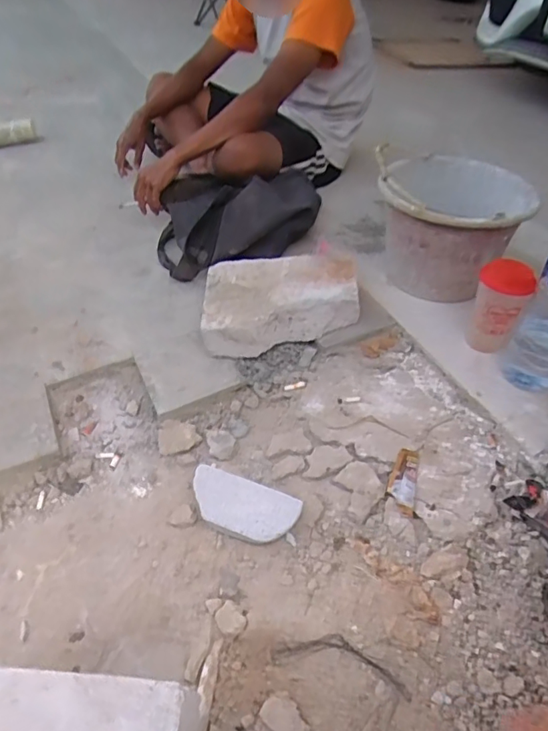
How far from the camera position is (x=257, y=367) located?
87.7 cm

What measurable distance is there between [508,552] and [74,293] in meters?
0.86

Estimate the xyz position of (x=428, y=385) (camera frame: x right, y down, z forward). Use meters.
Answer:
(0.250, 0.033, 0.843)

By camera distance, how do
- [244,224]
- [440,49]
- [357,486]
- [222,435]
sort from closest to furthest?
[357,486]
[222,435]
[244,224]
[440,49]

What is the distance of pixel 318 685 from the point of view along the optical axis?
1.903 ft

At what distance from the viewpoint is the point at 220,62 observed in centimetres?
127.1

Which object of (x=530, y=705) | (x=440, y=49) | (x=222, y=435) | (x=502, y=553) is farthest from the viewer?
(x=440, y=49)

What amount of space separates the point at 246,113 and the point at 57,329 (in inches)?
22.21

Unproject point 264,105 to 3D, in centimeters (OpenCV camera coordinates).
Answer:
(-1.8, -53.0, 106.4)

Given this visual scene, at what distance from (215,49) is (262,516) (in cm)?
109.7

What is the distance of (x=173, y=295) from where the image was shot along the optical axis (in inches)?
40.07

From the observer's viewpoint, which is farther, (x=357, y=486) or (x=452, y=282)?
(x=452, y=282)

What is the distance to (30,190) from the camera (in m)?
1.32

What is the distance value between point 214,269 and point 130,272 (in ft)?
0.72

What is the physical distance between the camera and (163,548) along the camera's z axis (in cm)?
69.6

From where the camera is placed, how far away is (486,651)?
22.63 inches

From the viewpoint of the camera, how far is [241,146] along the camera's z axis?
40.06 inches

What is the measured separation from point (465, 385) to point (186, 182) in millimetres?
725

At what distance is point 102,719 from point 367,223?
1.05 m

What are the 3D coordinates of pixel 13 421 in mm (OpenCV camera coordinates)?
(-403, 87, 805)

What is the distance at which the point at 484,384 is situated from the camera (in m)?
0.82

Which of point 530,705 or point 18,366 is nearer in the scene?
point 530,705

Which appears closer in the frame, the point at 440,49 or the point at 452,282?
the point at 452,282
